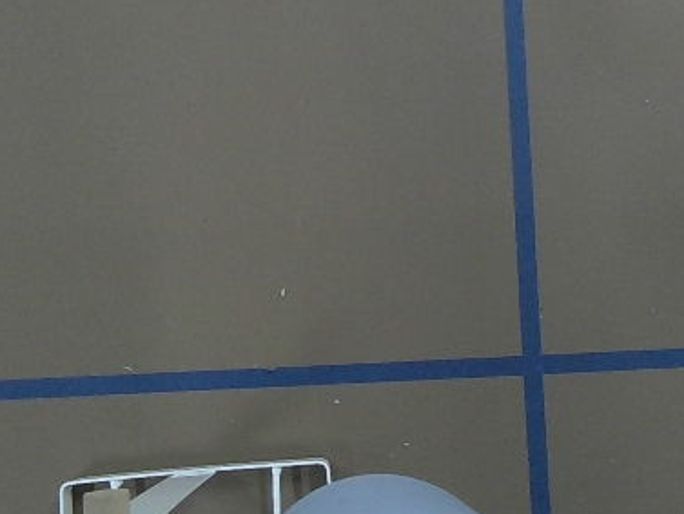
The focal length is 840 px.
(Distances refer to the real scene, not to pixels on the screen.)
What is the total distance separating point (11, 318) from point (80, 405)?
0.06m

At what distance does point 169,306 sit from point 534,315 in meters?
0.19

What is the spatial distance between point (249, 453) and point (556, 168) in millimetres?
215

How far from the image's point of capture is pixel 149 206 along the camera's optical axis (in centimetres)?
43.8

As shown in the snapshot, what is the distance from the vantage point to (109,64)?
448 mm

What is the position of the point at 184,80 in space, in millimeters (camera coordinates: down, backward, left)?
(-91, -447, 81)

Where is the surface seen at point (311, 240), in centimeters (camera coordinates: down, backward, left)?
(-0.8, -43.5, 1.6)

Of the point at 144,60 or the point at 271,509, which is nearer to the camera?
the point at 271,509

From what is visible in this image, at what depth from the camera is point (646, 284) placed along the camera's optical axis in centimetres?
43.0

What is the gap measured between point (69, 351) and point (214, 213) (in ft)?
0.33

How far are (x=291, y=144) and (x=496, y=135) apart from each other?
0.11 meters

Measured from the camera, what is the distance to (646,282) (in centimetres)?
43.0

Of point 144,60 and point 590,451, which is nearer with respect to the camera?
point 590,451

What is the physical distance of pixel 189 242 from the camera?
0.43 metres

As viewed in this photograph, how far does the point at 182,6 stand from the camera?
452 mm

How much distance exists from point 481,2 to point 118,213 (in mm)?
218

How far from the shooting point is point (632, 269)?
43.1 centimetres

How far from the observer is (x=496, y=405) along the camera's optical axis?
42.2 centimetres

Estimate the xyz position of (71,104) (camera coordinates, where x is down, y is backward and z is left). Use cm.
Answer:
(-7.8, -44.6, 13.9)

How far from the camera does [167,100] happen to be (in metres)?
0.45
